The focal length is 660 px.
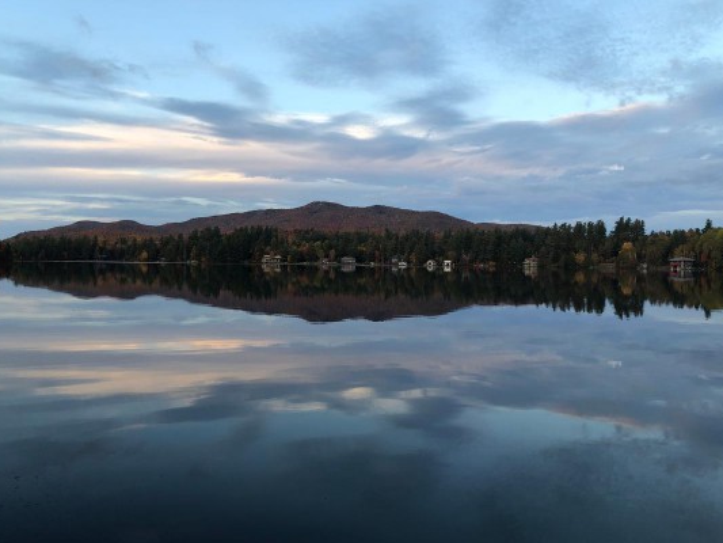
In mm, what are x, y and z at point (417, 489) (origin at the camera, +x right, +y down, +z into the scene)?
(884, 3459, 10490)

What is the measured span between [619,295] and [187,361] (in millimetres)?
53315

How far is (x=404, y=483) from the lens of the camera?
423 inches

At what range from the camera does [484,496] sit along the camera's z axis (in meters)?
10.3

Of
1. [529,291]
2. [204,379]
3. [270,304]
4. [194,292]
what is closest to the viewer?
[204,379]

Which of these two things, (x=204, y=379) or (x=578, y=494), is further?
(x=204, y=379)

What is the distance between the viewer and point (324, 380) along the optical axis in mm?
18981

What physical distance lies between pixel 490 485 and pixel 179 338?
1899 cm

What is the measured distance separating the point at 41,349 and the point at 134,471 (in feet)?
48.6

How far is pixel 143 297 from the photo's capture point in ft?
164

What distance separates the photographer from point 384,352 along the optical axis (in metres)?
24.6

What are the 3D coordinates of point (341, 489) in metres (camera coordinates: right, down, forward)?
(-0.32, 3.42, 10.39)

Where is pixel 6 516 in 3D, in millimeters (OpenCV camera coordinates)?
(-4845, 3340, 9071)

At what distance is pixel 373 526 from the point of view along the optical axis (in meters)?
9.10

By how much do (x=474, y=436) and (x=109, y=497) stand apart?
23.3 ft

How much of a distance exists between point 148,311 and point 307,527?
3215 centimetres

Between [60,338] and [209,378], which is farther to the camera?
[60,338]

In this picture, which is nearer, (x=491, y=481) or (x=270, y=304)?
(x=491, y=481)

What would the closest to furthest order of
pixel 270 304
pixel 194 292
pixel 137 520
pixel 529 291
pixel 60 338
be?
pixel 137 520, pixel 60 338, pixel 270 304, pixel 194 292, pixel 529 291

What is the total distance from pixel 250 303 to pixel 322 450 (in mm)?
35339

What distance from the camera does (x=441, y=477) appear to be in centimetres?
1109

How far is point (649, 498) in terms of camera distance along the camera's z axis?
10.4 m

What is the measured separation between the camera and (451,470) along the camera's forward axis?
11.5m
